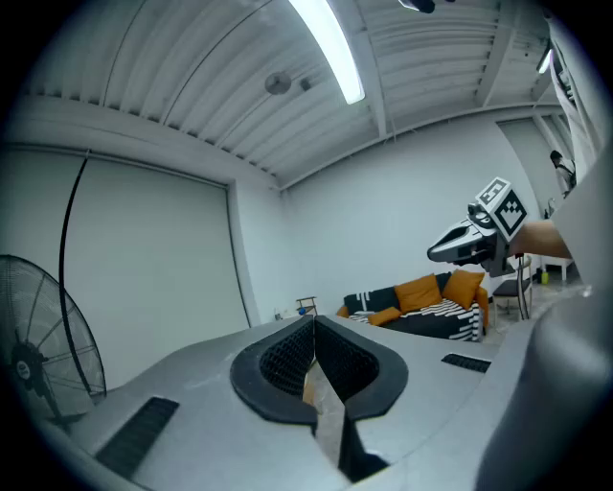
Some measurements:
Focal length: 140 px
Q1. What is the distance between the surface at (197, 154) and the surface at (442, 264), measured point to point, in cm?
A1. about 318.9 centimetres

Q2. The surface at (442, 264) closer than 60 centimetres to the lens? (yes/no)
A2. no

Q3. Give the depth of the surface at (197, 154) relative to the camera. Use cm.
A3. about 119.6 centimetres

